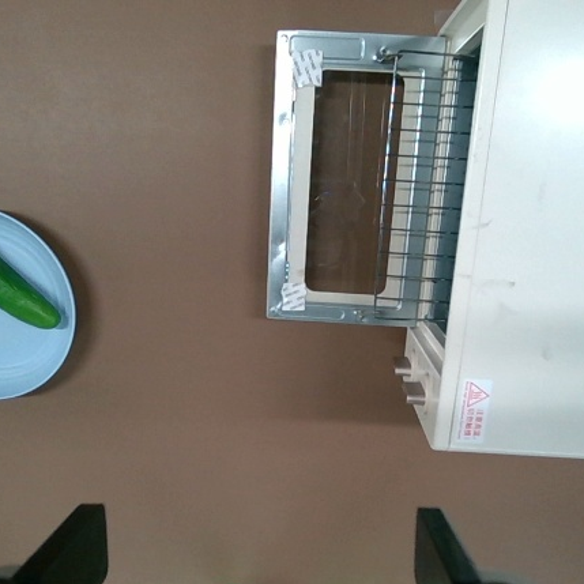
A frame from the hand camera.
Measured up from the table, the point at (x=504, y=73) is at 20.7 cm.
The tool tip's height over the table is 45.8 cm.
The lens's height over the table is 59.3 cm.
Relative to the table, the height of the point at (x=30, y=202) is 0.0 cm.
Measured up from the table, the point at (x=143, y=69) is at 0.0 cm.
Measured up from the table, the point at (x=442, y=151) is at 4.1 cm.
